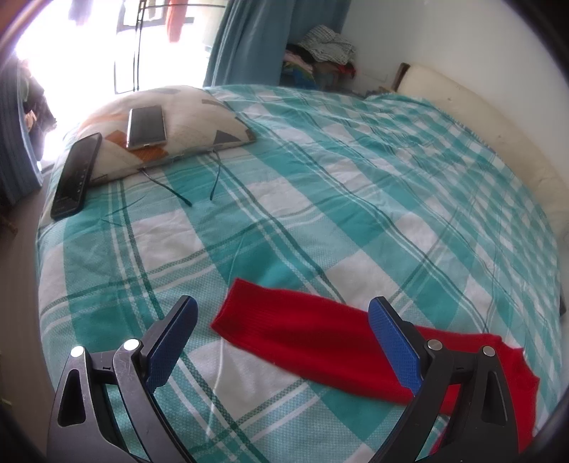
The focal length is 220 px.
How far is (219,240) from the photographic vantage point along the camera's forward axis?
0.250 meters

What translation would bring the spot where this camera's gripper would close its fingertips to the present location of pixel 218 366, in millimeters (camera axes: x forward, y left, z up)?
(29, 54, -76)

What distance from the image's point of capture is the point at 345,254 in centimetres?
26.8

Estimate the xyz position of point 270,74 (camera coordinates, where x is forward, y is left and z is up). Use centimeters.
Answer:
(132.3, 8.5, 122.0)

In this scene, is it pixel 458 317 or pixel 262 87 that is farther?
pixel 262 87

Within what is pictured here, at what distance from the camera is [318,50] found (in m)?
1.352

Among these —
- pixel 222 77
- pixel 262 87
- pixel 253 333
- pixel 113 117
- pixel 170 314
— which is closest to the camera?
pixel 170 314

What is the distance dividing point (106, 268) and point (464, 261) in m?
0.548

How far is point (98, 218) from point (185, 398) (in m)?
0.237

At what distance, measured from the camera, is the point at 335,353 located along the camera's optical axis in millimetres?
186

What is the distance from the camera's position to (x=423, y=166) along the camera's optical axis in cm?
58.6

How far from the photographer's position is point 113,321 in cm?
14.5

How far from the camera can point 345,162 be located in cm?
43.4

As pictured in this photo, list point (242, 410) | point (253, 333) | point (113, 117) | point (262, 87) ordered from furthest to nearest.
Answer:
point (262, 87) > point (113, 117) > point (253, 333) > point (242, 410)

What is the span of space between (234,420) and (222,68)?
1.785 m

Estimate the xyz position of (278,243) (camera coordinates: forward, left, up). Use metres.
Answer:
(0.262, 0.004, -0.008)

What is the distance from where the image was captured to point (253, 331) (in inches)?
7.42

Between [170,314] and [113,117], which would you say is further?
[113,117]

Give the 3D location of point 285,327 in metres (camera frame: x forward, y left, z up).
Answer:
(0.195, -0.003, -0.085)

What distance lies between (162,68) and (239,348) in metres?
2.047

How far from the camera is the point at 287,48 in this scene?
4.210 ft

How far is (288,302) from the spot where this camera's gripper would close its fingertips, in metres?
0.089

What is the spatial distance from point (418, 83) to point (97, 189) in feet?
6.011

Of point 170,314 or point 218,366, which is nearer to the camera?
point 170,314

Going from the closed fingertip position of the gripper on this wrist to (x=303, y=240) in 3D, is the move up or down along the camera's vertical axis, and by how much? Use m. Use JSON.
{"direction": "up", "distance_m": 0.030}

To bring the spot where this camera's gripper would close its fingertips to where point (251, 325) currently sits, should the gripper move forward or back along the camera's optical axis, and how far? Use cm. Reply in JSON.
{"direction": "forward", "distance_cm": 6.2}

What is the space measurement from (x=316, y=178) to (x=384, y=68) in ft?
5.990
